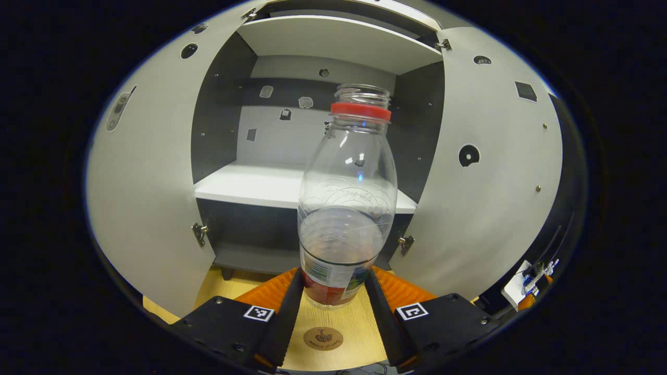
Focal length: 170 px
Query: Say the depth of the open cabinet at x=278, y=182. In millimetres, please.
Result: 348 mm.
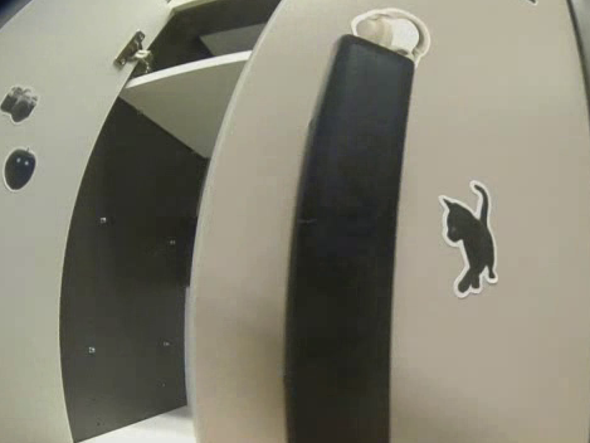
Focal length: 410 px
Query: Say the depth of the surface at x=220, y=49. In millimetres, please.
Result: 586 mm.
